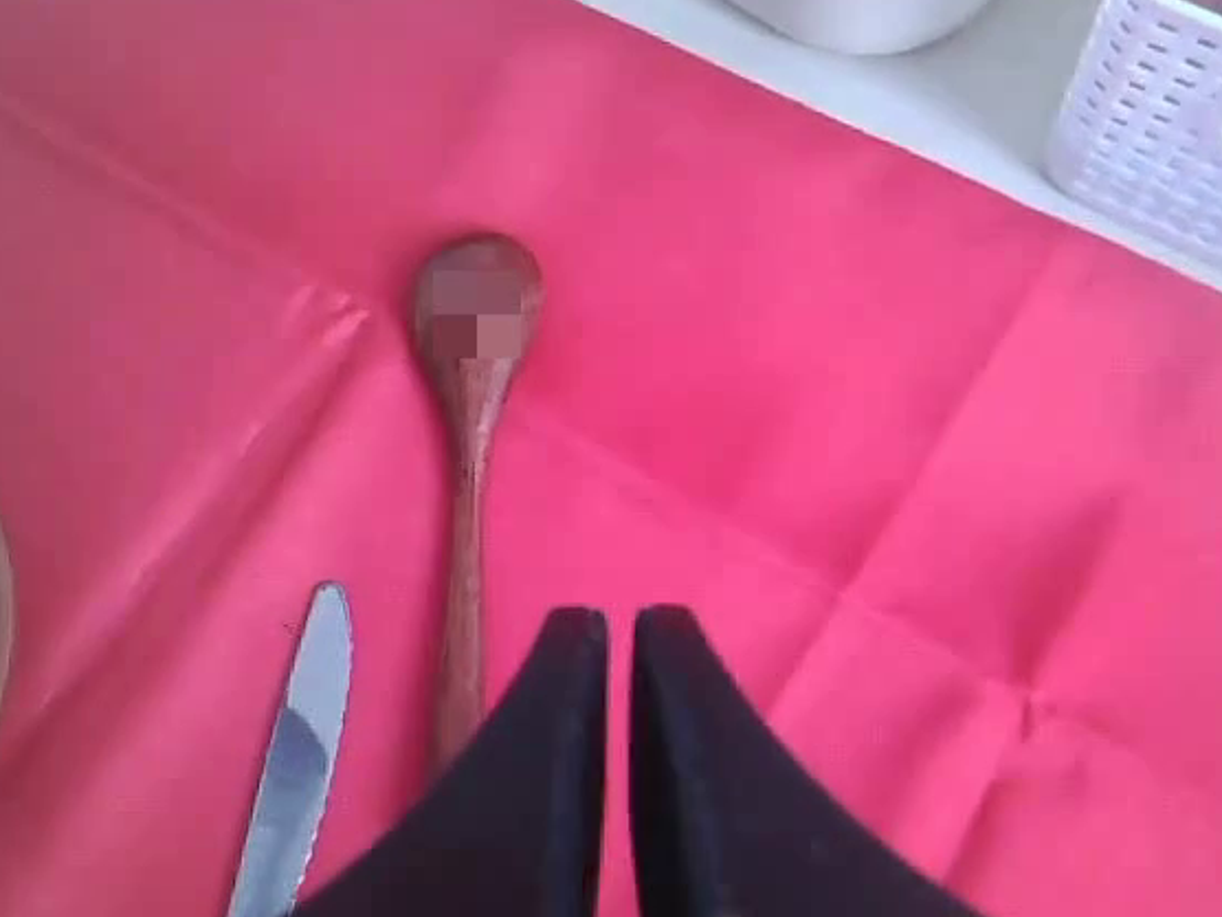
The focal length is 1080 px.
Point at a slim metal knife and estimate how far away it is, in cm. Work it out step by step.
Location: (293, 790)
Edges: (266, 763), (330, 779)
Size in pixels = √((330 - 266)² + (779 - 763)²) = 66 px
Actual size ≈ 1.7 cm
Distance = focal length × actual size / size in pixels = 1080 × 1.7 / 66 = 27.8 cm
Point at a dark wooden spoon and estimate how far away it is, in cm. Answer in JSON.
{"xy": [478, 295], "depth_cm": 30.9}
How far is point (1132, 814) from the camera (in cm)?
25.7
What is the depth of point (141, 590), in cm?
29.0
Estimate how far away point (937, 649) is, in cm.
27.3
